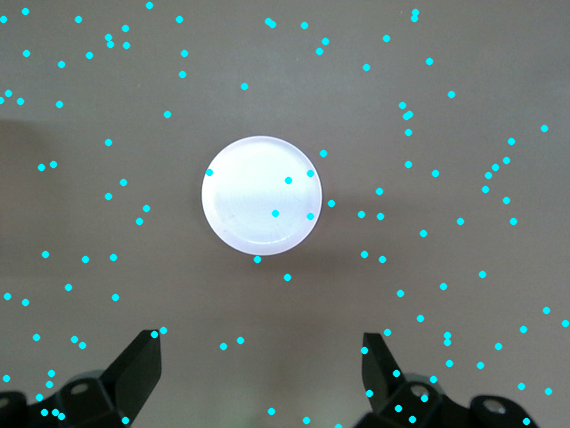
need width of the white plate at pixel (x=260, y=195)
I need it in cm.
18.7
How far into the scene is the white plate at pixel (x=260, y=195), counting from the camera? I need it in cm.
54.8
